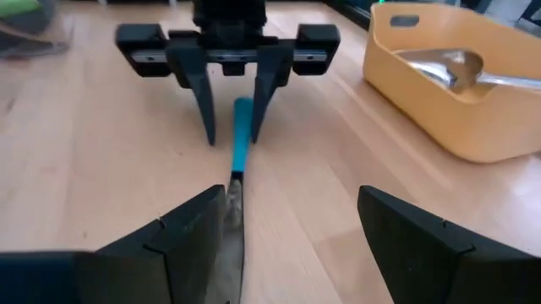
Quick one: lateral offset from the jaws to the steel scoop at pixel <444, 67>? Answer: 179 mm to the right.
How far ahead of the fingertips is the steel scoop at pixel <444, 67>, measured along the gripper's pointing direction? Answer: 211 mm.
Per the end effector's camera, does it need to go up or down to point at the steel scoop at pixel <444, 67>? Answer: Up.
